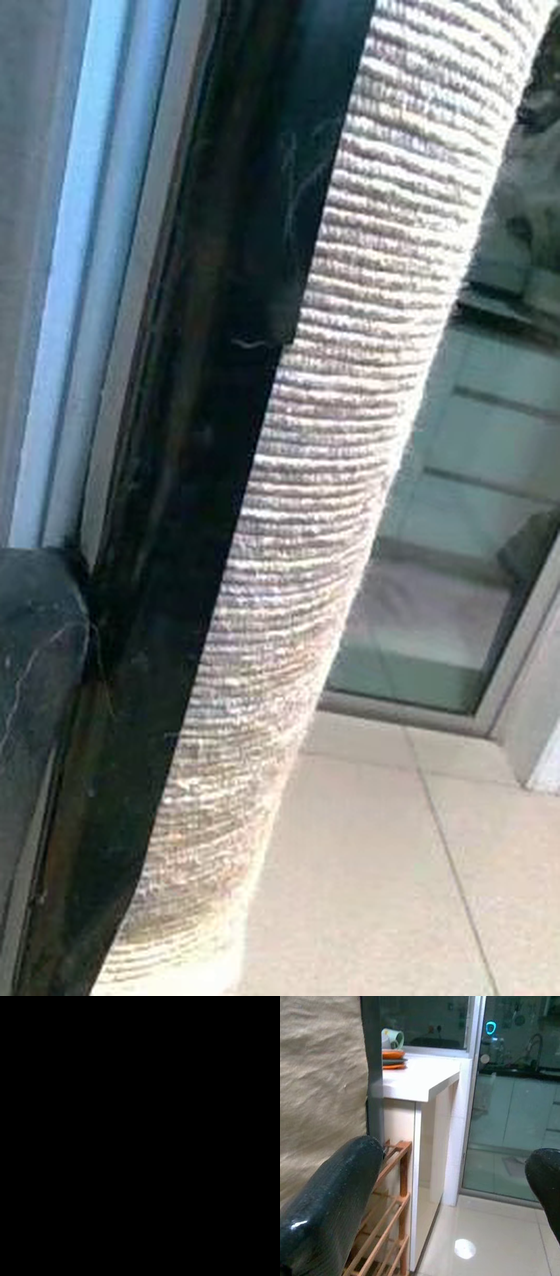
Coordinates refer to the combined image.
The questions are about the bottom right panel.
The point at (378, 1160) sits 9.7 cm from the camera.
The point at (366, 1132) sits 44.0 cm from the camera.
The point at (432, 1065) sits 103.8 cm from the camera.
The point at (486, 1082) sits 111.3 cm from the camera.
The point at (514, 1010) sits 97.6 cm from the camera.
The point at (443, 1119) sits 93.5 cm from the camera.
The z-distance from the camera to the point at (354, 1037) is 36.4 cm.
